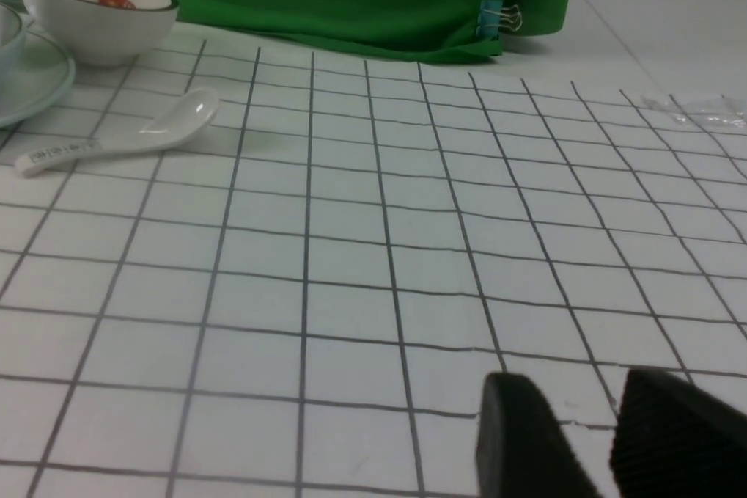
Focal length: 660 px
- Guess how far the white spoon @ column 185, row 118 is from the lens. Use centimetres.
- 44.1 centimeters
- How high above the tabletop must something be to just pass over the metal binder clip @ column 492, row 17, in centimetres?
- 4.9 centimeters
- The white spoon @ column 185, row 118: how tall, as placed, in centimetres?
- 2.6 centimeters
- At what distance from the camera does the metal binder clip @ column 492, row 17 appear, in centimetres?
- 62.9 centimeters
